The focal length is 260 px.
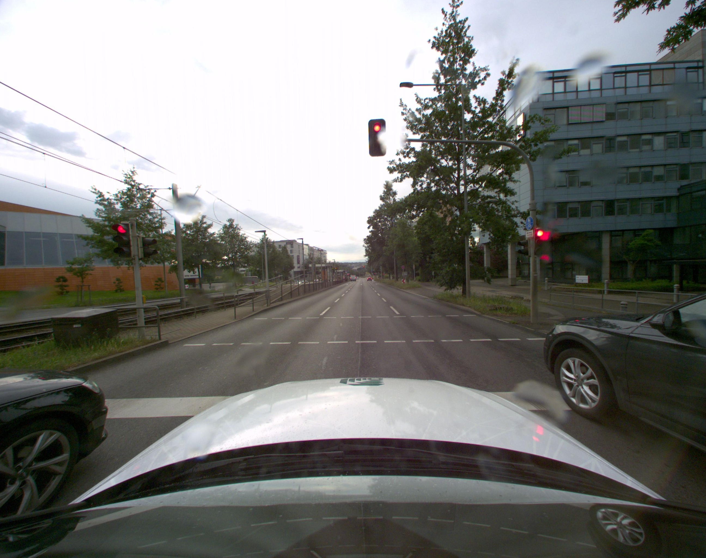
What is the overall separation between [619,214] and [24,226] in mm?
72313

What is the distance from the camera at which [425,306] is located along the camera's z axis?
13.7m

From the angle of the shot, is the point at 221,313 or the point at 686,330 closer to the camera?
the point at 686,330

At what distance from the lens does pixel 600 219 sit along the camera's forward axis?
2890cm

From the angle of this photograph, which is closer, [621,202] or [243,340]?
[243,340]

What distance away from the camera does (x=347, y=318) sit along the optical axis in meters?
10.1

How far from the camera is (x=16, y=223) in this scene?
34.2m

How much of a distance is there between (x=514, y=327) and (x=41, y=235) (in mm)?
55038

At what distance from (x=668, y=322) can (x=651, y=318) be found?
281mm

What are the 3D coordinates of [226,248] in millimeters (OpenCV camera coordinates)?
(-25396, -5523, 50959)

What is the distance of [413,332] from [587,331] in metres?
4.75

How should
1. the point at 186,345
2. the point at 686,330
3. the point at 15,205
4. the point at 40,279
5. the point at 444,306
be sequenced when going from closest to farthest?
the point at 686,330 < the point at 186,345 < the point at 444,306 < the point at 40,279 < the point at 15,205

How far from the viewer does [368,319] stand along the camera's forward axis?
32.4 feet

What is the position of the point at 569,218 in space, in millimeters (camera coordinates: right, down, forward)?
(23321, -6377, 29085)

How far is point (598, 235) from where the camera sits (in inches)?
1162

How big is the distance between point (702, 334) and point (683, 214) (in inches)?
1666

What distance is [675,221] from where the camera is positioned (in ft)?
93.6

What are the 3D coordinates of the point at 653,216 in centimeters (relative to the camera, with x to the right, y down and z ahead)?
(3200, -647, 2859)

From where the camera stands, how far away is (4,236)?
3597cm

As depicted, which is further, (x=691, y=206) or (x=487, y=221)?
(x=691, y=206)

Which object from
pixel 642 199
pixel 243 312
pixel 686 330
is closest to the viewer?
pixel 686 330

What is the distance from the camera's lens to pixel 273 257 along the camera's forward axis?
73.0 m

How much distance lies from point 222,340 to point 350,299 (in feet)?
41.1
